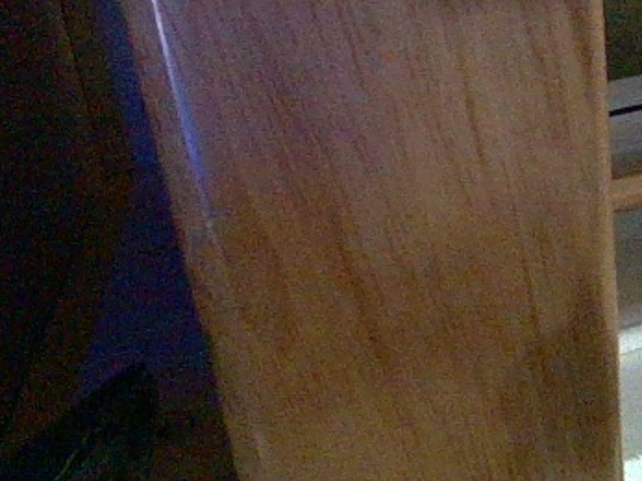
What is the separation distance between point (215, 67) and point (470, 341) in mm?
39

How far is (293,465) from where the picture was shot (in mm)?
81

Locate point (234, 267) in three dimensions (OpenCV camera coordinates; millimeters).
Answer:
(-8, 3, 74)

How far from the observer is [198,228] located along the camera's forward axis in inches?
2.87

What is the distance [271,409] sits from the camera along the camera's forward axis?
78mm

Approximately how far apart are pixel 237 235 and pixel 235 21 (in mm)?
20

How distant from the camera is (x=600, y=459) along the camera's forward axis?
8.5cm

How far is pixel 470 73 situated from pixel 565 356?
3.3 cm

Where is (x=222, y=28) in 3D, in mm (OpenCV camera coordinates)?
(-9, -19, 68)

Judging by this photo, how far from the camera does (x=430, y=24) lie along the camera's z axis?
70 mm

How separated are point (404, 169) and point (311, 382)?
0.02 meters

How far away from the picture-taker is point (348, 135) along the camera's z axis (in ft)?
0.23

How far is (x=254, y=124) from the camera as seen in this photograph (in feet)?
0.23

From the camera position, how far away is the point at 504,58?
7.1 cm

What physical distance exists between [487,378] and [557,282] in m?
0.01

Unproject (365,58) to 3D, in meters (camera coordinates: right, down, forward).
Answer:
(0.004, -0.017, 0.070)

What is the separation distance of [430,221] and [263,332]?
0.02 m

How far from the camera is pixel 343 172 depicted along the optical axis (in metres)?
0.07
